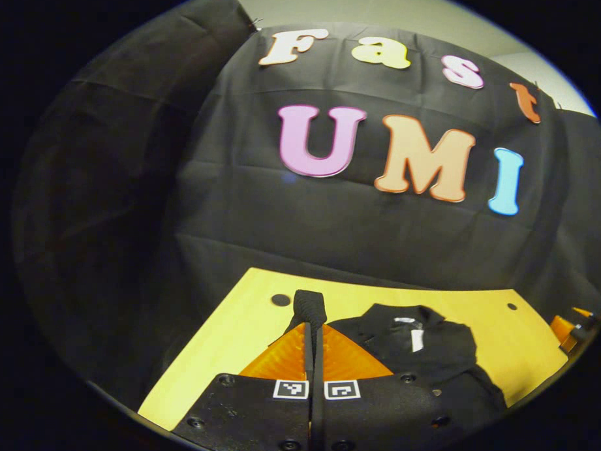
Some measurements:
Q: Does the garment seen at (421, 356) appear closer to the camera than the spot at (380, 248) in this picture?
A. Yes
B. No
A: A. Yes
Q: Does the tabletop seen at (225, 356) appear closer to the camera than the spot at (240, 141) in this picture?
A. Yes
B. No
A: A. Yes
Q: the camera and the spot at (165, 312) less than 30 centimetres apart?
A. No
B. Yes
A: A. No
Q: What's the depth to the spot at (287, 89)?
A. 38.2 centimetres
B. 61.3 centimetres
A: B. 61.3 centimetres
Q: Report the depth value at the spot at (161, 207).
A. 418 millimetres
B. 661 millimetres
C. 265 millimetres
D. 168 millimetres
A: B. 661 millimetres
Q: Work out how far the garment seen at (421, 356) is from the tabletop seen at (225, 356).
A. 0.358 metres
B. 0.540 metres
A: A. 0.358 metres
